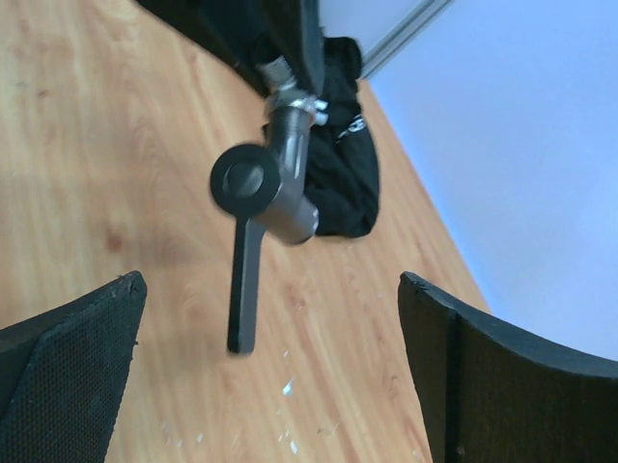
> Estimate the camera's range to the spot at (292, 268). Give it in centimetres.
40.4
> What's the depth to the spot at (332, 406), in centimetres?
35.3
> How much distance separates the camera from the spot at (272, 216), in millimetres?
155
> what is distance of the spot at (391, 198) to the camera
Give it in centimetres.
64.2
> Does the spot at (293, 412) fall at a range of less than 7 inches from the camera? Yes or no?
no
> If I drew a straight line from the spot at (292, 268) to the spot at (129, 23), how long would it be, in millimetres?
301
